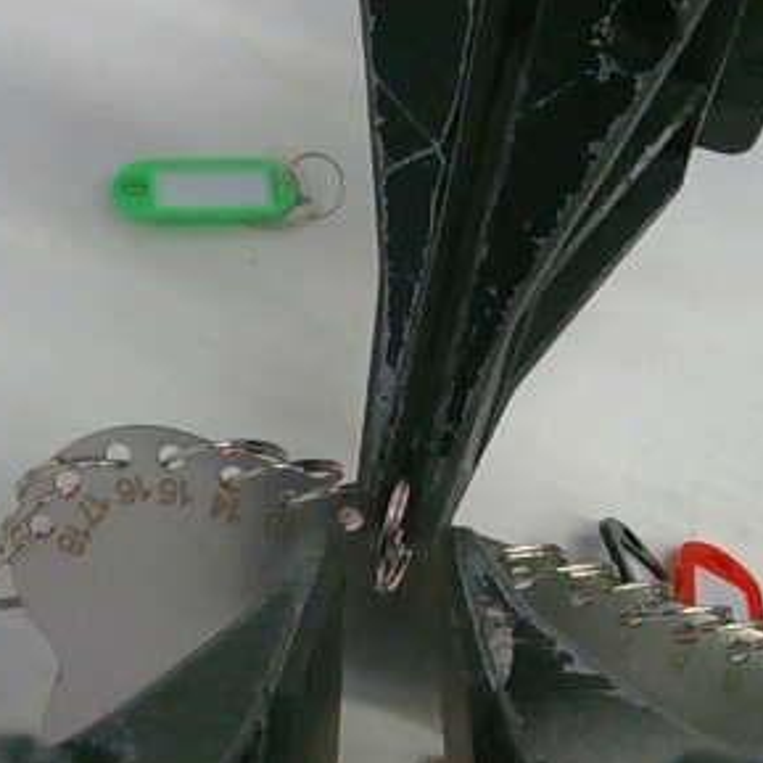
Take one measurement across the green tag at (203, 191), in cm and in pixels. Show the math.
True size: about 4.9 cm
Edge pixels: (112, 191), (299, 191)
Size in the image = 299 - 112 = 187 px
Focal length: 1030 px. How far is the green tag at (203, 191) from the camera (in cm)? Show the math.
Distance from the camera = focal length * true size / size in the image = 1030 * 4.9 / 187 = 27.0 cm
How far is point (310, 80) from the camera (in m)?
0.308
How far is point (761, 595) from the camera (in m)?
0.241
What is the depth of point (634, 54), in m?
0.110
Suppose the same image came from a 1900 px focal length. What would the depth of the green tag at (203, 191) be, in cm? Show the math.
Distance from the camera = focal length * true size / size in the image = 1900 * 4.9 / 187 = 49.8 cm
